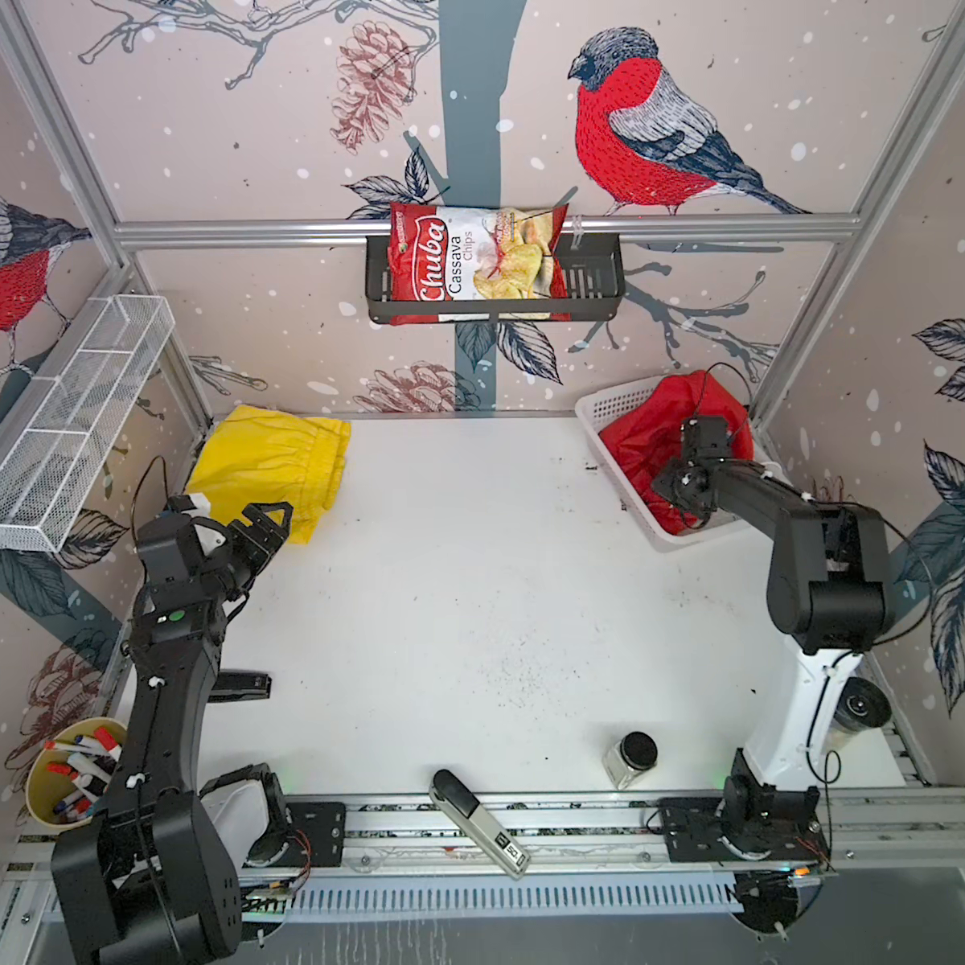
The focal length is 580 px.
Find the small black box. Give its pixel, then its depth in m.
(256, 685), 0.841 m
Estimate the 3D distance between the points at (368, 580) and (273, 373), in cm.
50.5
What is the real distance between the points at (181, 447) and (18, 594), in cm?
52.2
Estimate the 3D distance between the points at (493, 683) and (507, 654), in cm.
5.2
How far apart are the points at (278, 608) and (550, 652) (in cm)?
44.4
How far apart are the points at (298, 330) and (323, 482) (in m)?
0.306
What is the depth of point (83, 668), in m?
0.887
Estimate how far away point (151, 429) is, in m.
1.140
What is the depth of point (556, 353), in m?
1.201
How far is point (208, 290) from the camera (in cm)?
106.7
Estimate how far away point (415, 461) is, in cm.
116.0
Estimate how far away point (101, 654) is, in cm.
93.0
